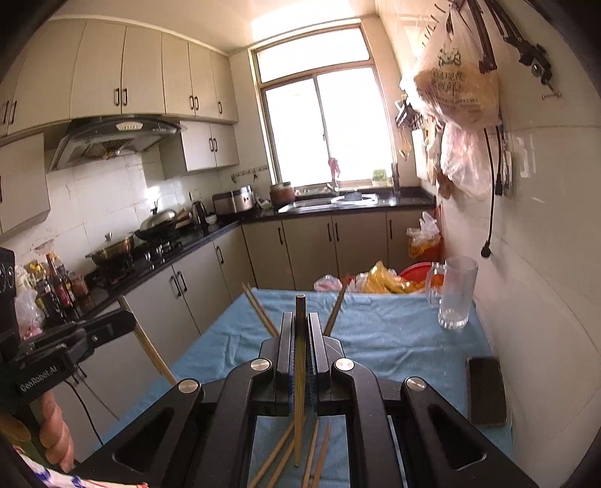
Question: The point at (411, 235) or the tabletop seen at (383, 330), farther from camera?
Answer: point at (411, 235)

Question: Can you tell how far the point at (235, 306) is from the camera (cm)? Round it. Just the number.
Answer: 69

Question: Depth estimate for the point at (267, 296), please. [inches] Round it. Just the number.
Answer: 29

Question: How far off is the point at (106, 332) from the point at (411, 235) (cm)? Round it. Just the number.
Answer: 139

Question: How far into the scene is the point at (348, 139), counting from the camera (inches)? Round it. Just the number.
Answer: 73

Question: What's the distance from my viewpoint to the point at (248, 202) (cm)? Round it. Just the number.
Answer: 181

